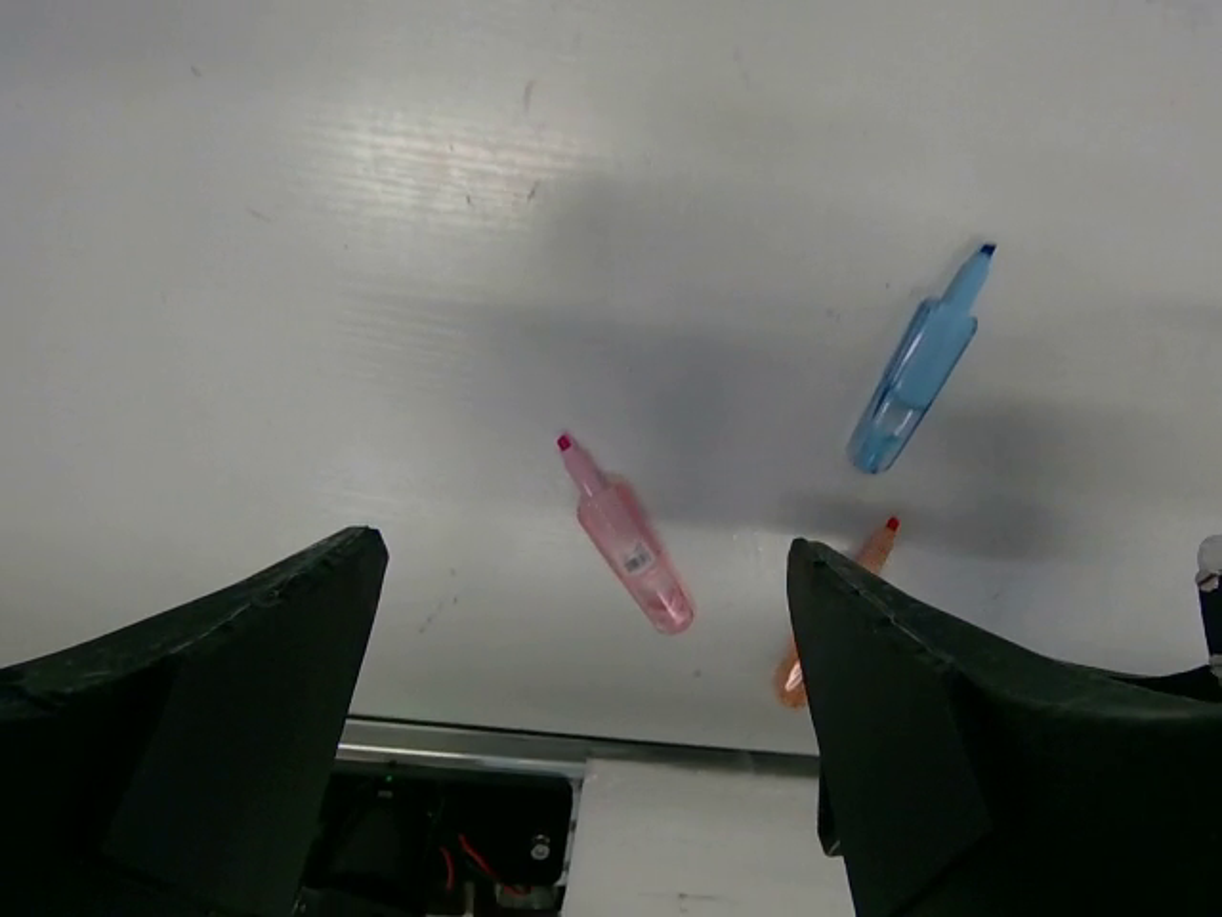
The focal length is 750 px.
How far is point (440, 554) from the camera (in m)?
0.367
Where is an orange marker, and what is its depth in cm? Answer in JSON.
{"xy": [881, 535], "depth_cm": 37.2}
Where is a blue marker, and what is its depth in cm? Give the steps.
Location: (940, 333)
Opposite edges: (859, 466), (992, 245)
Apparent size = √((992 − 859)² + (466 − 245)²) = 258 px
True size ≈ 11.3 cm
Depth = focal length × true size / apparent size = 750 × 11.3 / 258 = 32.8 cm
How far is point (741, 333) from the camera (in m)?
0.341
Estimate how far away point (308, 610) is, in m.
0.116
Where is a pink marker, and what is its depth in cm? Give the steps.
Location: (613, 520)
Opposite edges: (567, 434), (675, 633)
Apparent size = √((675 − 567)² + (633 − 434)²) = 226 px
True size ≈ 11.6 cm
Depth = focal length × true size / apparent size = 750 × 11.6 / 226 = 38.5 cm
